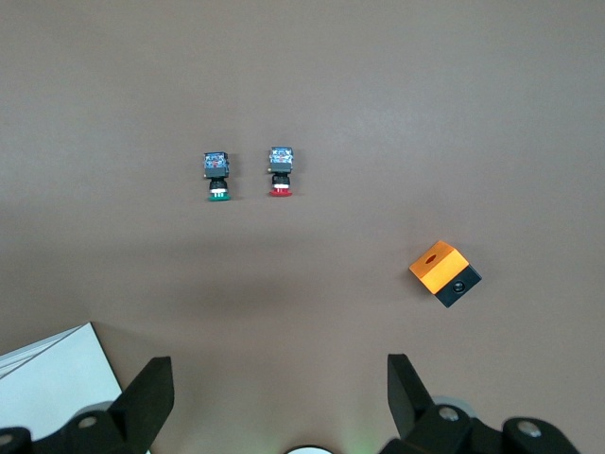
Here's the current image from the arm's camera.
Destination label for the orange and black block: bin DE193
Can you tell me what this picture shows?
Two small electronic parts with green and red ends and an orange and black block lie on a plain grey-beige surface, with black gripper fingers and a white sheet-like item at the lower edge.
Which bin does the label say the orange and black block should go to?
DE193
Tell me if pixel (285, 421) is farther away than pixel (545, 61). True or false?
true
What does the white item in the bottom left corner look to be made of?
Paper or thin card
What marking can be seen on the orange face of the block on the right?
A dark round spot or hole
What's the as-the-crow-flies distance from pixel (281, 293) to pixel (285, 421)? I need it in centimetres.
about 25.6 cm
